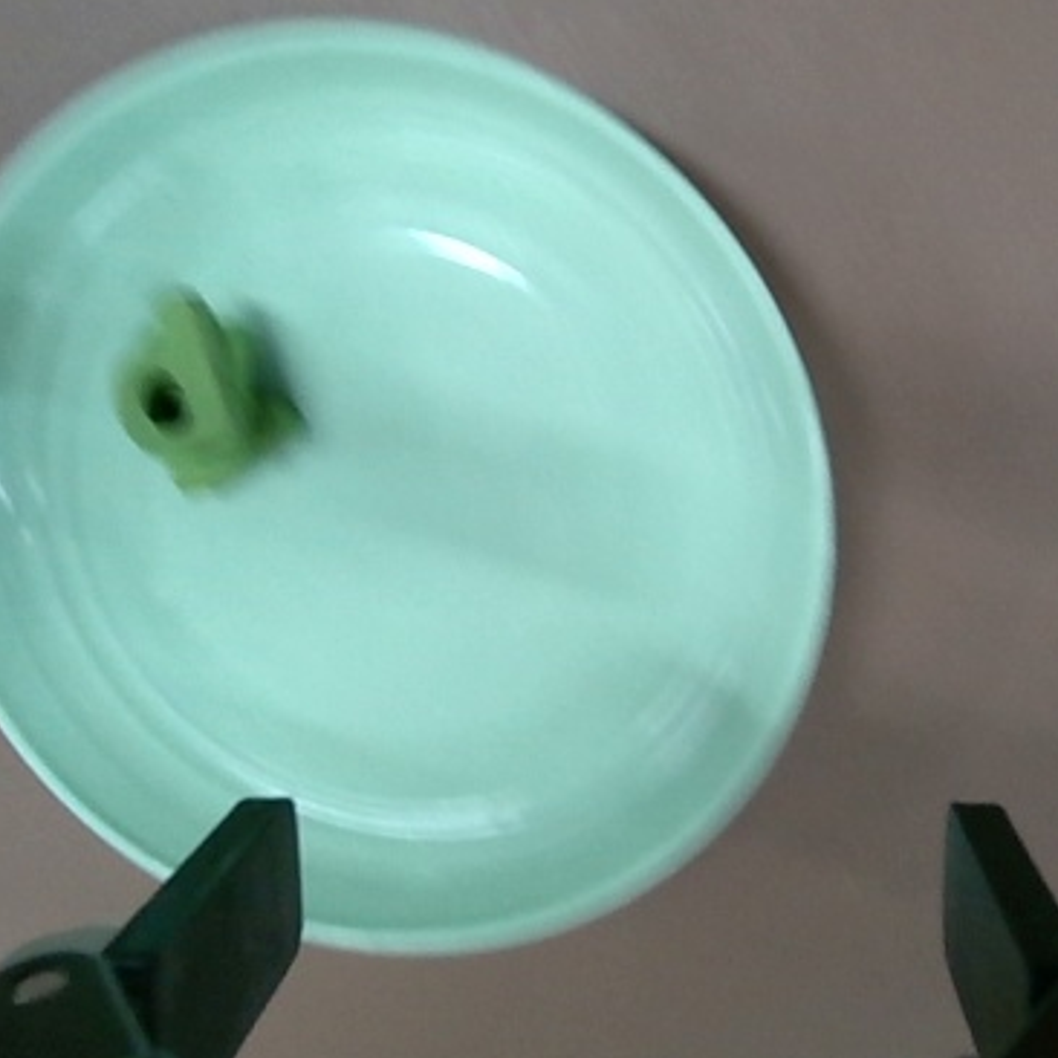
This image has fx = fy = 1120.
Where would the green letter land, top or bottom, once the image is given a quarter-turn counterclockwise?
Answer:
Bottom
If you ran np.flipud on the photo, which side would the green letter appear on, right or left?
Answer:
Left
If you cut the photo in half but wanted to keep the part of the green plate near (x=715, y=663), which half would you keep, left or right?
Answer:
Right
